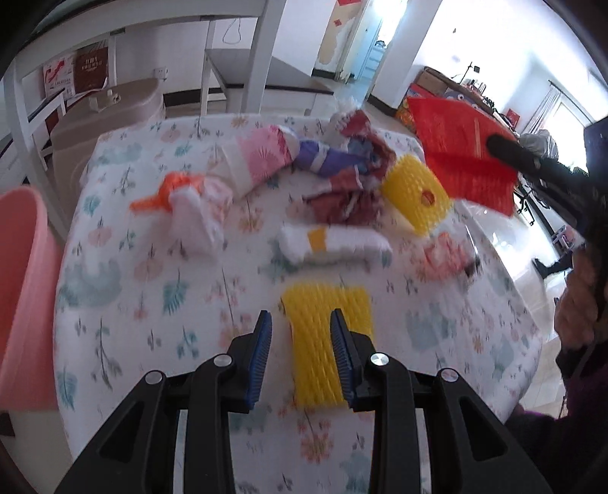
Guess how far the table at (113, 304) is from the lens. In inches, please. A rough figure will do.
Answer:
Approx. 5 inches.
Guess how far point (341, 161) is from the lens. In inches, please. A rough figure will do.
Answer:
Approx. 9 inches.
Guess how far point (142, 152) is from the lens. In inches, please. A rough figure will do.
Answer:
Approx. 8 inches.
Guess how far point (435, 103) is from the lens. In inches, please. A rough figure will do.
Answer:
Approx. 4 inches.
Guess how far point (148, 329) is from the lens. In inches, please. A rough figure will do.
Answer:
Approx. 5 inches.
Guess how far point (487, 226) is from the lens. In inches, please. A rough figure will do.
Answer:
Approx. 60 inches.
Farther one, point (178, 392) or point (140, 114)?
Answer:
Point (140, 114).
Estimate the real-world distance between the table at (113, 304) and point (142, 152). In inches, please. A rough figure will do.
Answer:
Approx. 7 inches.
